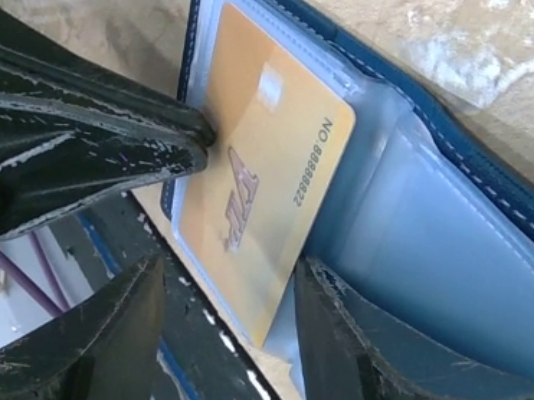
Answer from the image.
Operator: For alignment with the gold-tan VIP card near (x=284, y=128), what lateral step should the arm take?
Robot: It's 14 millimetres to the right.
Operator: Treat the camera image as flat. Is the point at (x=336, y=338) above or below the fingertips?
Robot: The point at (x=336, y=338) appears below the fingertips in the camera image.
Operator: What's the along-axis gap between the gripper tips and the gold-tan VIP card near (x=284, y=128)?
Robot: Roughly 17 millimetres ahead of the tips.
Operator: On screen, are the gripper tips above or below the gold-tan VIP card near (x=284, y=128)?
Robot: In the image, the gripper tips are below the gold-tan VIP card near (x=284, y=128).
